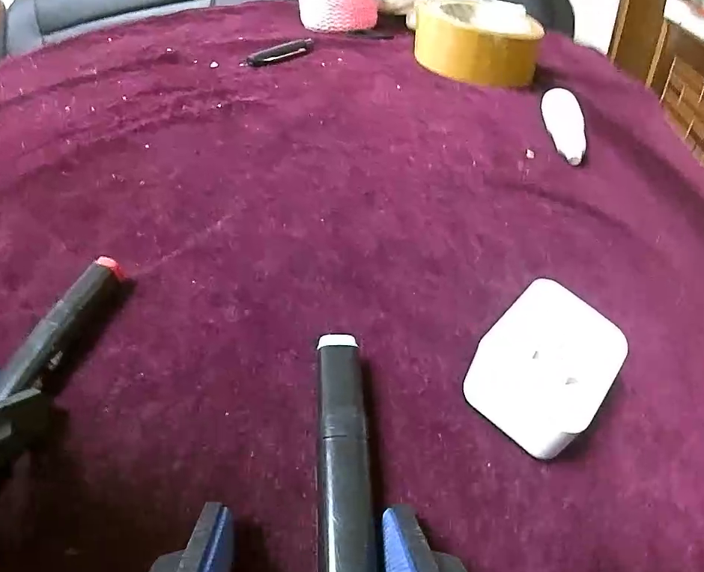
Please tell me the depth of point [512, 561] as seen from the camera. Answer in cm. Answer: approximately 11.1cm
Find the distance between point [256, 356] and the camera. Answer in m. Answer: approximately 0.157m
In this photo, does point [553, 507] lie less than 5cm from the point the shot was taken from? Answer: nope
